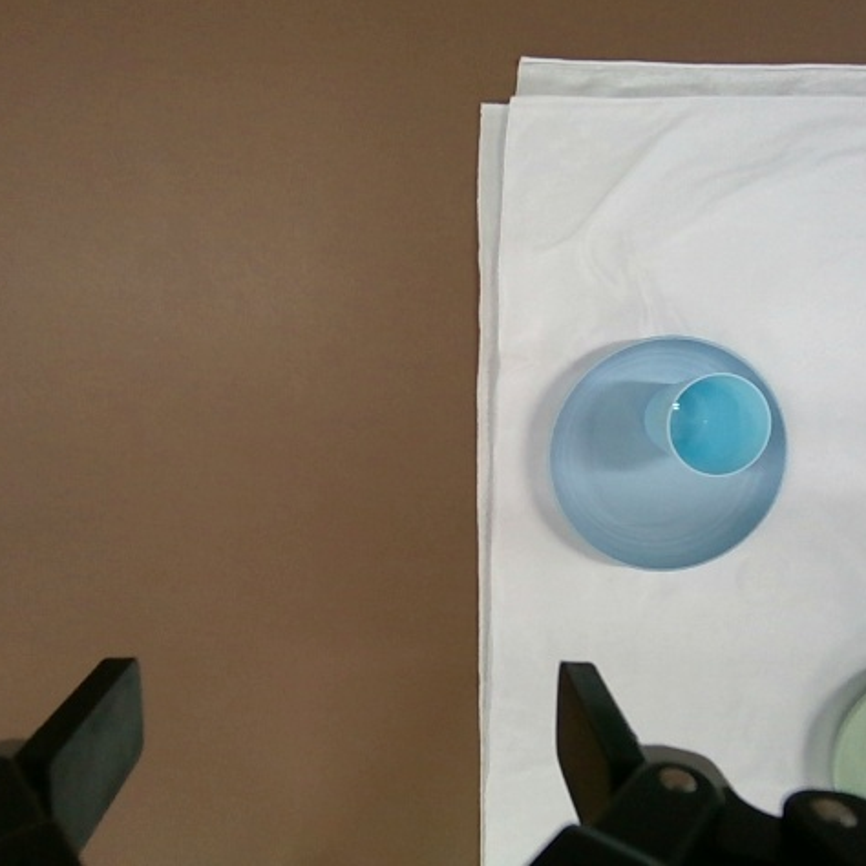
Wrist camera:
Suppose the planner flips the frame vertically. Which side, left or right, holds the cup?
A. left B. right
Answer: B
Which would take less wrapping paper to cover completely, the plate near (616, 485) or the cup?
A. the plate B. the cup
Answer: B
With a single light equally far from each, which of the plate near (616, 485) or the cup would shade a tinier patch of the surface behind it?
A. the cup B. the plate
Answer: A
If the cup were pushed to the right in the image, would it end up nearer the photo's centre?
A. no B. yes
Answer: A
Would cropping away the right half of the photo leave the plate near (616, 485) in it?
A. yes B. no
Answer: B
